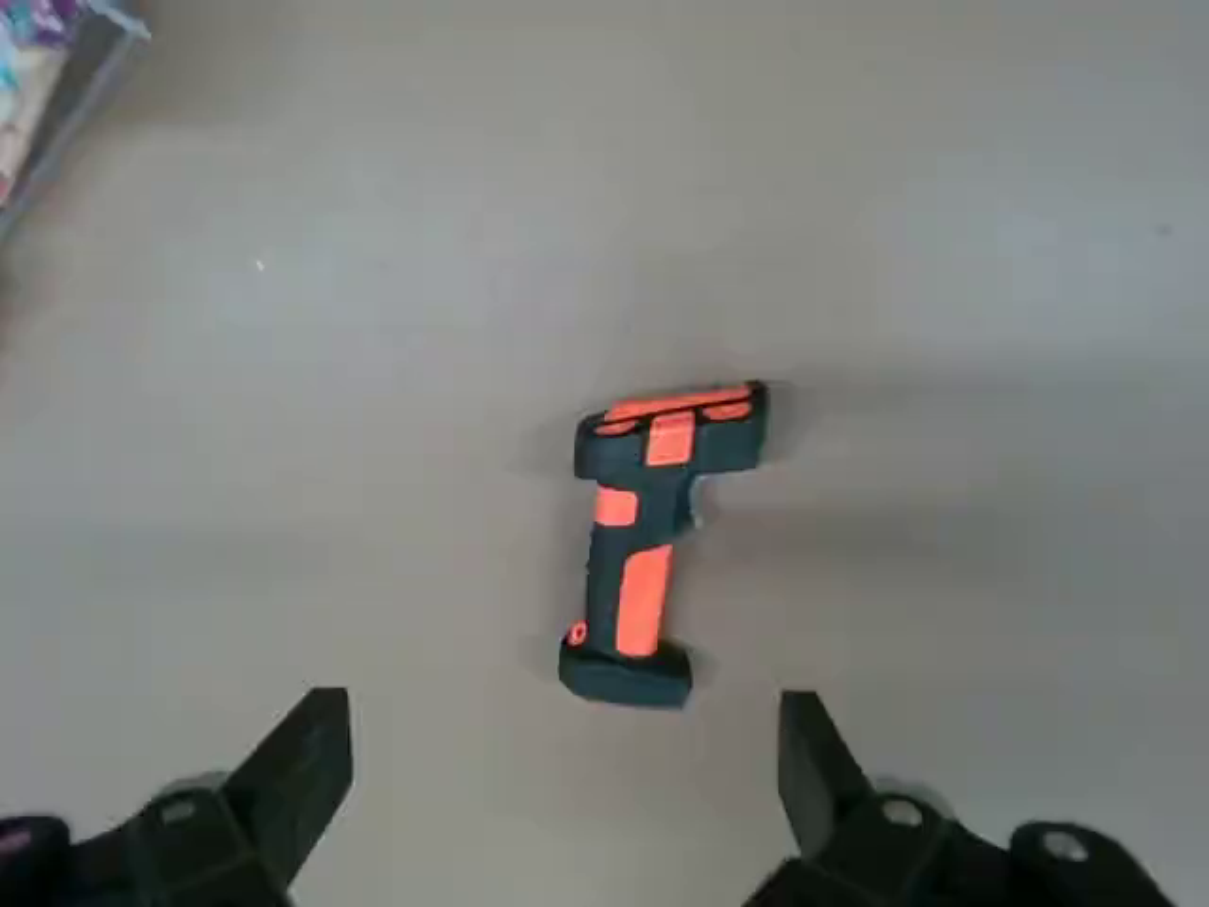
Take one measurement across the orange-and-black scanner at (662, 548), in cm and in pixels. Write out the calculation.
Actual size ≈ 18.4 cm
Opposite edges: (651, 708), (674, 393)
Apparent size = √((674 - 651)² + (708 - 393)²) = 316 px
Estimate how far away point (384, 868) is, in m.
0.472
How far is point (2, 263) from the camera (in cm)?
40.2
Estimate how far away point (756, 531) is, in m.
0.424
